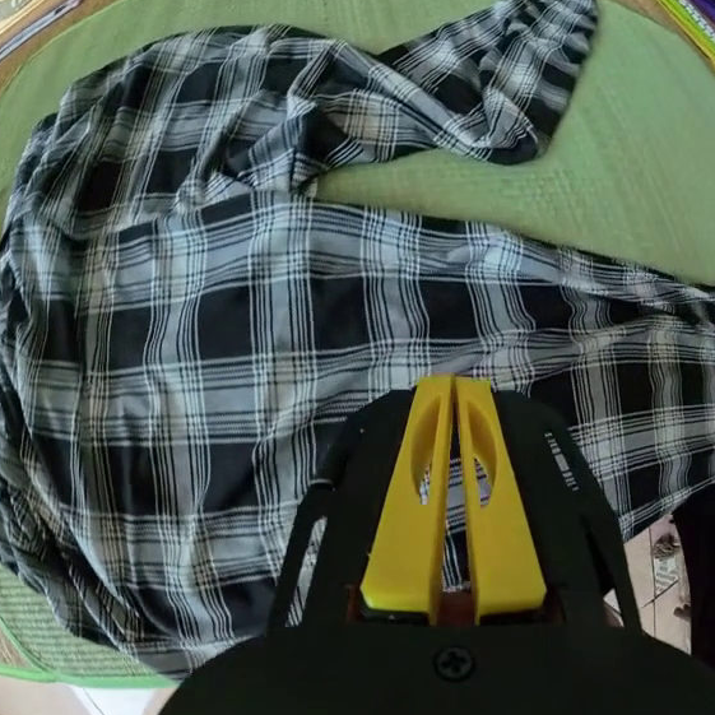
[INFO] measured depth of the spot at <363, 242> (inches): 8.5
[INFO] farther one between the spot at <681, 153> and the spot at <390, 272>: spot at <681, 153>
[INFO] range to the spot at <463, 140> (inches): 9.4
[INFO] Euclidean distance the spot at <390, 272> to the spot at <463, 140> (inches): 5.0
